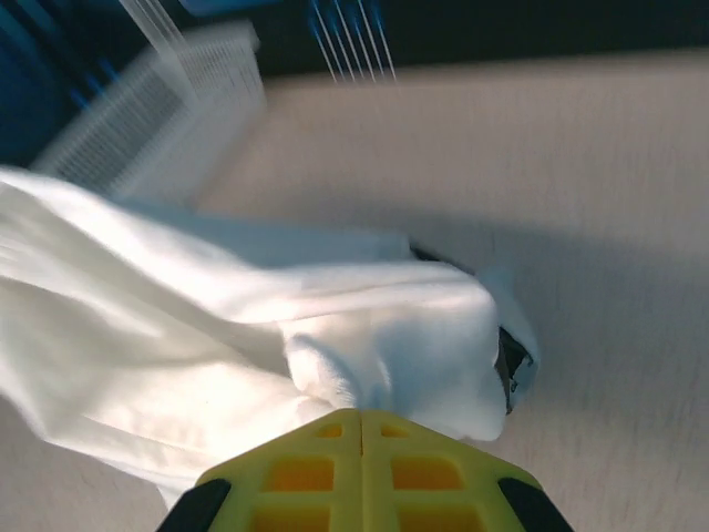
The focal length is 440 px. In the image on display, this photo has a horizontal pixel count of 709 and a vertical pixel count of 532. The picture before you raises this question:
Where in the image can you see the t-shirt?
(278, 334)

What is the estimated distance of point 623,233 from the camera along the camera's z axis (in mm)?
358

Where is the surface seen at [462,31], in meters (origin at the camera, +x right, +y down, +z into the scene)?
(0.130, -0.292, 0.526)

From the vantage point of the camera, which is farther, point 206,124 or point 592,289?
point 206,124

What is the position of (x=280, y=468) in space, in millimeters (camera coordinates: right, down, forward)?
(-12, 33, 71)

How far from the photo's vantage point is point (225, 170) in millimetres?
649

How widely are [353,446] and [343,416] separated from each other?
1.3 centimetres

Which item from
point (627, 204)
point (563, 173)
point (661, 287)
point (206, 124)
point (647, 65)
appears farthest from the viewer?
point (206, 124)

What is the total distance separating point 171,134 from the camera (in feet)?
1.780

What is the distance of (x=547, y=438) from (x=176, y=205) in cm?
52.9

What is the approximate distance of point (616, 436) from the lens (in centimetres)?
27.9

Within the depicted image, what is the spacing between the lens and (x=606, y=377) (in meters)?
0.301

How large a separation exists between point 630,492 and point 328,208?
1.253 feet

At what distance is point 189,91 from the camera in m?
0.799

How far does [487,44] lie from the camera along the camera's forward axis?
52.3cm

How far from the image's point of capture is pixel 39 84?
65.0 centimetres

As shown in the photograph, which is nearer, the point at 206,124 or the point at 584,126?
the point at 584,126

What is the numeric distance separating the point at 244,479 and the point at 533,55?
57.4 centimetres
